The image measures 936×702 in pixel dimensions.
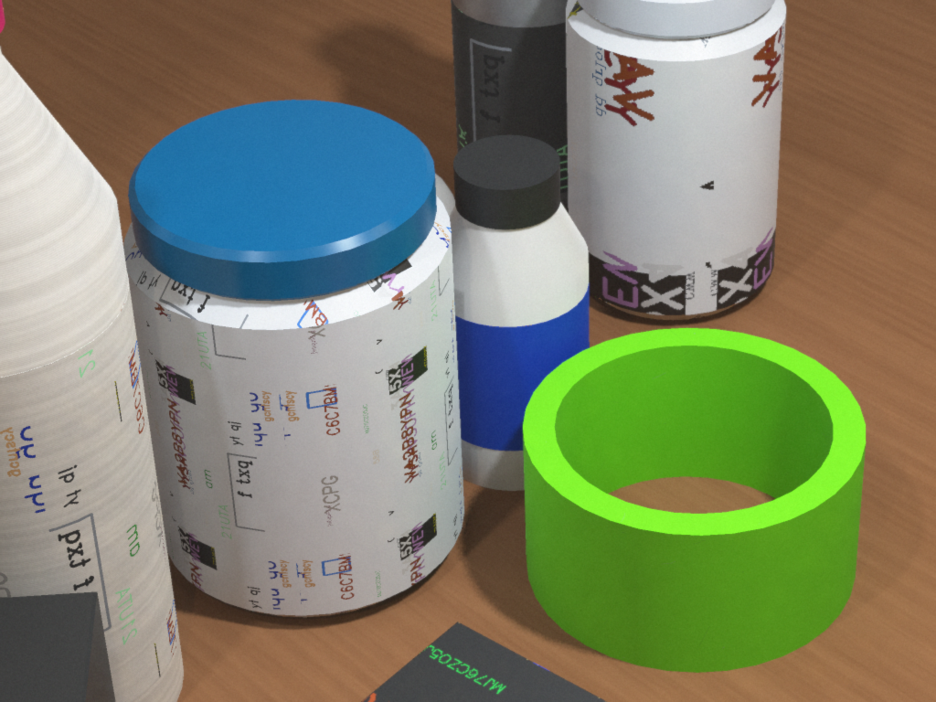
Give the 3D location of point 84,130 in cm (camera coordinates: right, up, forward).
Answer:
(-14.4, 8.3, 88.8)

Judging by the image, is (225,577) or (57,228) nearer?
(57,228)

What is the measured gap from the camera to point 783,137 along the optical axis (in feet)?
2.841

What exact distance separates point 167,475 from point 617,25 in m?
0.195

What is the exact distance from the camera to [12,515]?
22.24 inches

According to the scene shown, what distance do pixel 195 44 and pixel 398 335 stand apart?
0.361m

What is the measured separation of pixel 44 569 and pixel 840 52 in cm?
45.4

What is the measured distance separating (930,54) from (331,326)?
39.5 centimetres

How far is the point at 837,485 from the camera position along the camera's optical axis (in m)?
0.624

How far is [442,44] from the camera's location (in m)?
0.934

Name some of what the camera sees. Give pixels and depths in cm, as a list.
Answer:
- jar (298, 355): 60.2 cm

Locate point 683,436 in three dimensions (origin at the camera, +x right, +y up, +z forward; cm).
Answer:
(6.3, -2.5, 69.7)

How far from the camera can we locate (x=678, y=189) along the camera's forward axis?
73.7 cm

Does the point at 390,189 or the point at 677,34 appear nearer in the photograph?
the point at 390,189

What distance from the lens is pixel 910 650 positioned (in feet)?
2.104

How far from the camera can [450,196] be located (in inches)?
30.73

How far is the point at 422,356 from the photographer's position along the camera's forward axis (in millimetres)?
625

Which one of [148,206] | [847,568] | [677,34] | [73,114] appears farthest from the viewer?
[73,114]
